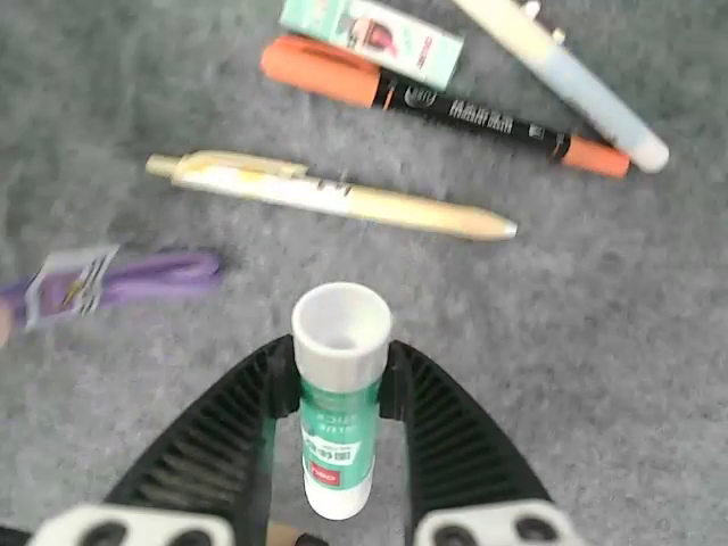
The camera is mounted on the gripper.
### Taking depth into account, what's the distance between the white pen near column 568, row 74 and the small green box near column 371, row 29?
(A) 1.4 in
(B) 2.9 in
B

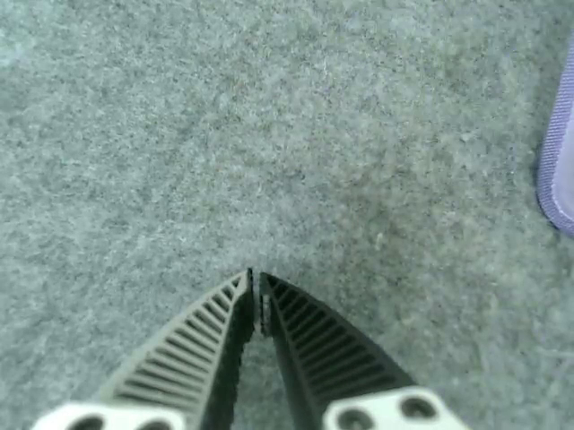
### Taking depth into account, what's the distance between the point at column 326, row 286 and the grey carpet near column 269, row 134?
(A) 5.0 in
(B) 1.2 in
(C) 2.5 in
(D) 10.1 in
C

